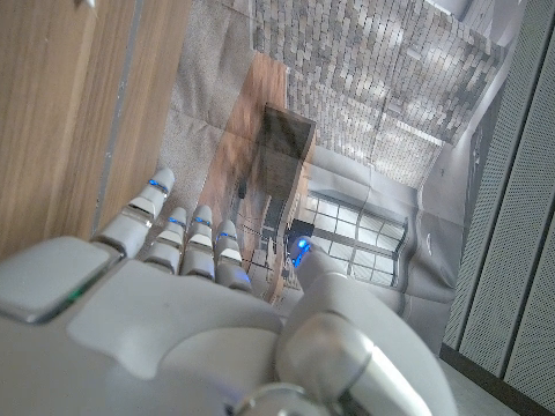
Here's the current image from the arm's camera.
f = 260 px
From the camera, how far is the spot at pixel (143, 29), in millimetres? 261
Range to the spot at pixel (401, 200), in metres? 0.684
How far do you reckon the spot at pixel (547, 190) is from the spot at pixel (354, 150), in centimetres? 113.7
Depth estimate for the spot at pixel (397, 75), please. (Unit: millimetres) 669
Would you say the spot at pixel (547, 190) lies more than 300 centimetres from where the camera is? no
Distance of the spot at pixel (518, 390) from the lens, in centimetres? 117.9
